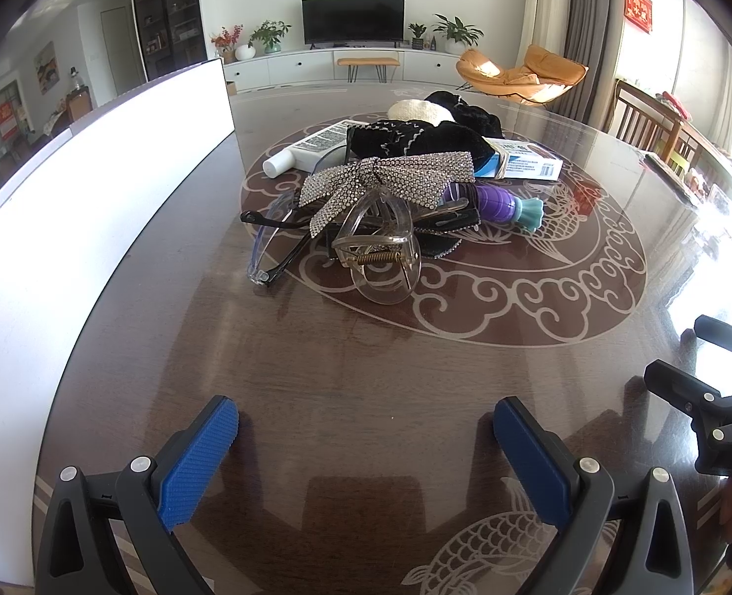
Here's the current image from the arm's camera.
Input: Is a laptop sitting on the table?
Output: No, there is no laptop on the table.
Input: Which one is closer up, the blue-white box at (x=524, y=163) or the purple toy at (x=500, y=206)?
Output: purple toy
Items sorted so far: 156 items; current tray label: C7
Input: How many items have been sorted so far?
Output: So far, 156 items have been sorted.
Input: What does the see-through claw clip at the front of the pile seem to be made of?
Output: It seems to be made of clear plastic with a metal spring.
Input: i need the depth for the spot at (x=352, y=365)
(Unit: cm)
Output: 12.7
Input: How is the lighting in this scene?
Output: Bright, with reflections on the tabletop.
